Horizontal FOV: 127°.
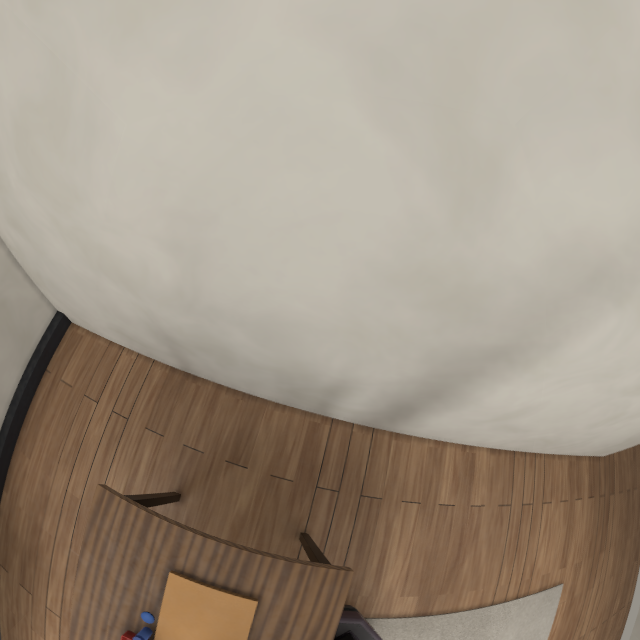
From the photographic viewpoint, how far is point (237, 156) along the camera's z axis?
428 mm

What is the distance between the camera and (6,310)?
1.01 metres

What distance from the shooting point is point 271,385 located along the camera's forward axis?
1.38 m

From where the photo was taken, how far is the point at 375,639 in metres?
0.76

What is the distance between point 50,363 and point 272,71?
7.418 ft

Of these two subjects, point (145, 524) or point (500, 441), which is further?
point (500, 441)

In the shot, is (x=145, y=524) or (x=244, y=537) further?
(x=244, y=537)

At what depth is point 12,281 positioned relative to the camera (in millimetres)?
1018

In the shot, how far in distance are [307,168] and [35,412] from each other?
2250mm

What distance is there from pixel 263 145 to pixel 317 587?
1066 millimetres

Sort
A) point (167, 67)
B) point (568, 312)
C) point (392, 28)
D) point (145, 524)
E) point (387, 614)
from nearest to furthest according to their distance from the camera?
point (392, 28)
point (167, 67)
point (568, 312)
point (145, 524)
point (387, 614)

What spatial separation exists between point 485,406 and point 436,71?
1194 mm

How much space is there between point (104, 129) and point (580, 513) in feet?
11.83

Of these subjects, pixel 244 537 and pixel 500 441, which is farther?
pixel 500 441

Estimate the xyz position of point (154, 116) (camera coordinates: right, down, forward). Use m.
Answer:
(-0.297, -0.366, 0.367)

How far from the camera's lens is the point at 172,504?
120.0 centimetres

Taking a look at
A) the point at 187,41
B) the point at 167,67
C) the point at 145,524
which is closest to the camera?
the point at 187,41

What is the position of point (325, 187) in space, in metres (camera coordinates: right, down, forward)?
(0.009, -0.224, 0.452)

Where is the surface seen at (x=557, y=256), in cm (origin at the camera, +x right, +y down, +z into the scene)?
(45.9, -12.3, 41.5)

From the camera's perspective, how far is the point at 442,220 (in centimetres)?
44.6

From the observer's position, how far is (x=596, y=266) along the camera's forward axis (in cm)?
39.0

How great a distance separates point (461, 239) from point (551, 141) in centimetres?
24.4

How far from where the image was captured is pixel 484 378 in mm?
858
